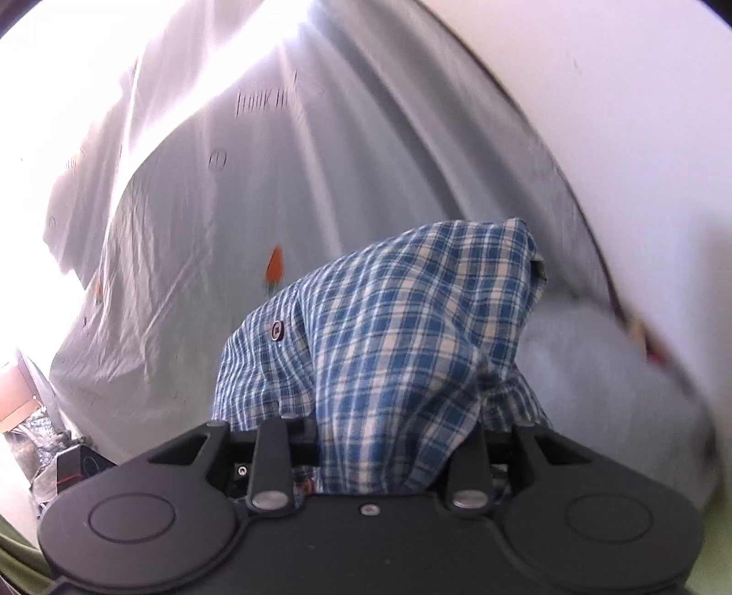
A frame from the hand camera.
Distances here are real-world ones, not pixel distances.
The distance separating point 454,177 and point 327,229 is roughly 190 millimeters.
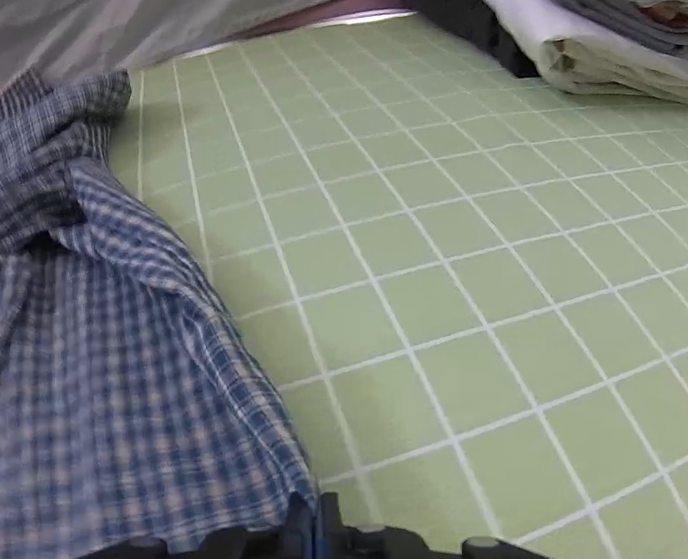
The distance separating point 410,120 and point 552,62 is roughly 146 millimeters.
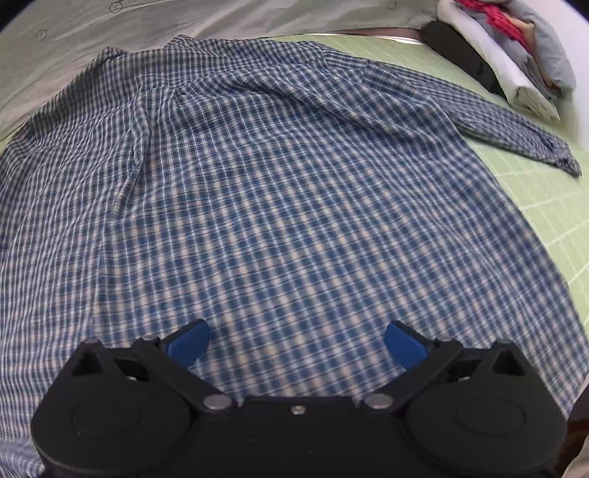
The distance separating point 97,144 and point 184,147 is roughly 135 millimeters.
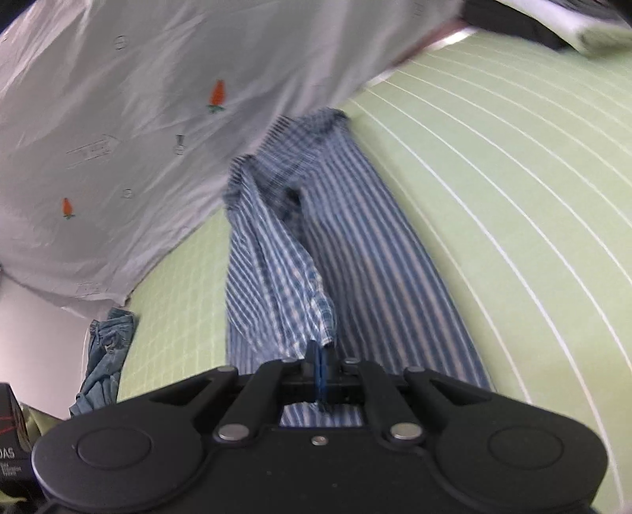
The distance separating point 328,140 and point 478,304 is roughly 315 millimeters.
